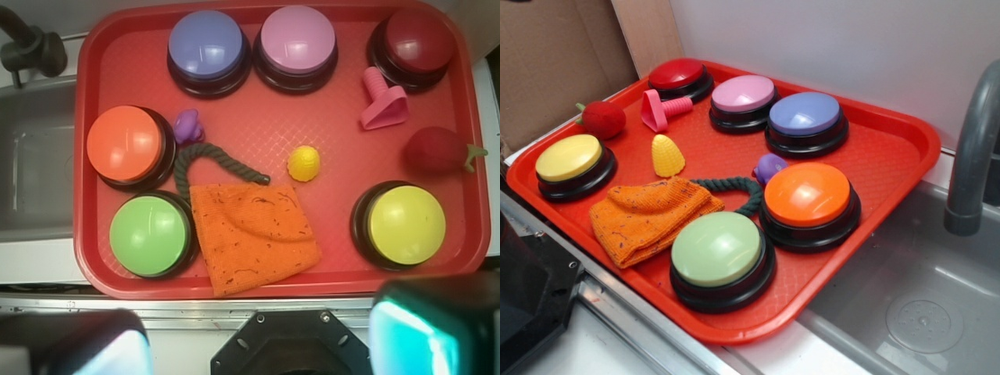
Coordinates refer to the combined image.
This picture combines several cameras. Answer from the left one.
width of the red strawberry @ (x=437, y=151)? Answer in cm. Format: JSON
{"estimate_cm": 4.2}
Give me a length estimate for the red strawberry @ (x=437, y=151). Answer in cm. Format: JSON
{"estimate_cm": 8.0}
